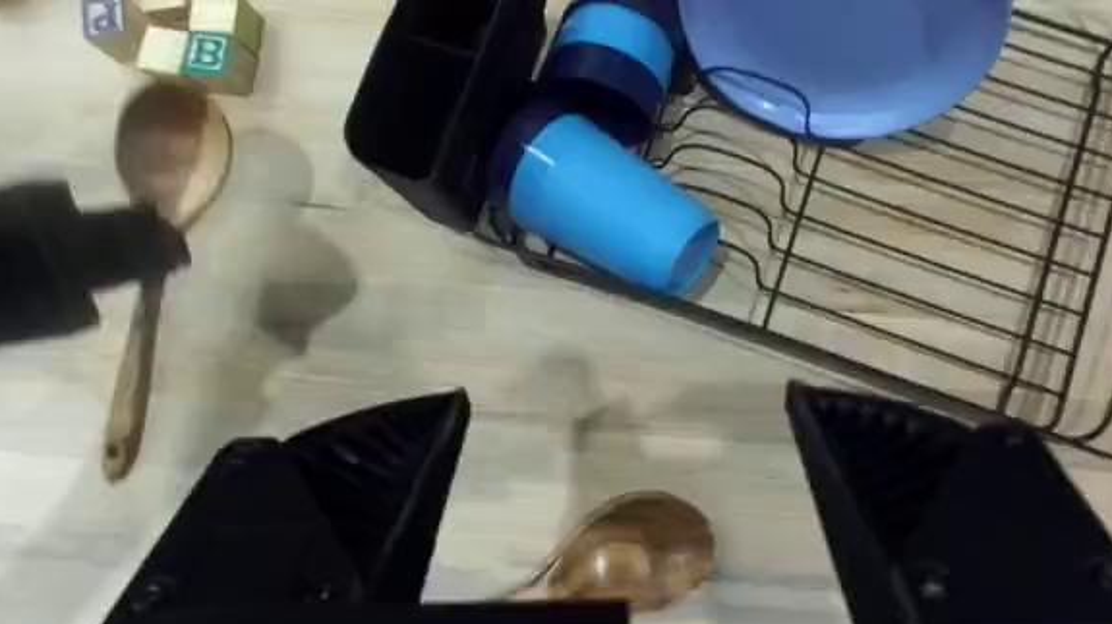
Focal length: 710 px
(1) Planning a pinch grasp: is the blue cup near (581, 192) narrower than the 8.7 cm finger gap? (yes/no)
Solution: Yes
